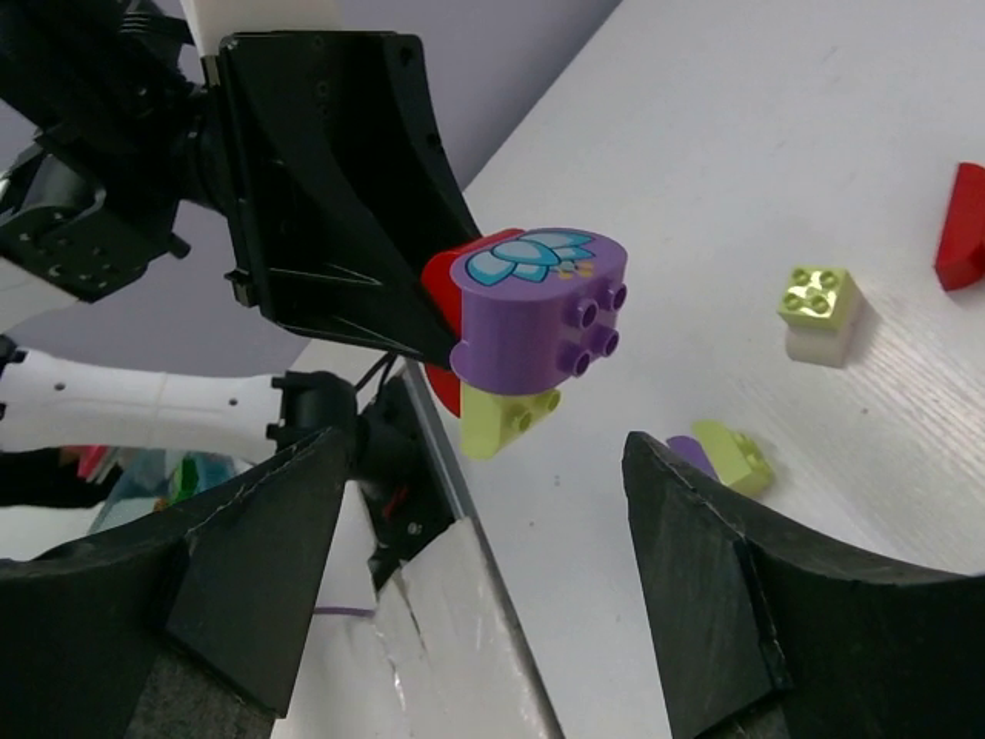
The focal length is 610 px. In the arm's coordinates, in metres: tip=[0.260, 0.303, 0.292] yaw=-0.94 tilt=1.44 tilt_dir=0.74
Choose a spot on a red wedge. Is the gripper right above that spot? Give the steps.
Red wedge: pixel (962, 231)
Going straight down, the gripper lands at: (831, 589)
Gap right in the picture ≈ 0.118 m
Gap up in the picture ≈ 0.159 m
Picture right, in the arm's axes = (cos(yaw), sin(yaw)) = (cos(-0.94), sin(-0.94)) = (0.590, -0.808)
Picture up, in the arm's axes = (-sin(yaw), cos(yaw)) = (0.808, 0.590)
Move = gap right · picture right + gap up · picture up = 0.118 · (0.590, -0.808) + 0.159 · (0.808, 0.590) = (0.198, -0.002) m
Target = tip + move = (0.260, 0.303) + (0.198, -0.002) = (0.458, 0.301) m
Length of the move = √(0.198² + (-0.002)²) = 0.198 m
Lined up (within 0.02 m)? 0.198 ≥ 0.02, so no
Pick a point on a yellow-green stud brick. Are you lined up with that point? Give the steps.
Yellow-green stud brick: pixel (818, 293)
Going straight down, the gripper lands at: (831, 589)
Gap right in the picture ≈ 0.045 m, after correcting for the viewing angle (in raw pixels, the point is left of the landing spot)
Gap up in the picture ≈ 0.152 m
Picture right, in the arm's axes = (cos(yaw), sin(yaw)) = (cos(-0.94), sin(-0.94)) = (0.590, -0.808)
Picture up, in the arm's axes = (-sin(yaw), cos(yaw)) = (0.808, 0.590)
Move = gap right · picture right + gap up · picture up = 0.045 · (0.590, -0.808) + 0.152 · (0.808, 0.590) = (0.149, 0.053) m
Target = tip + move = (0.260, 0.303) + (0.149, 0.053) = (0.409, 0.356) m
Length of the move = √(0.149² + 0.053²) = 0.158 m
Lined up (within 0.02 m)? 0.158 ≥ 0.02, so no
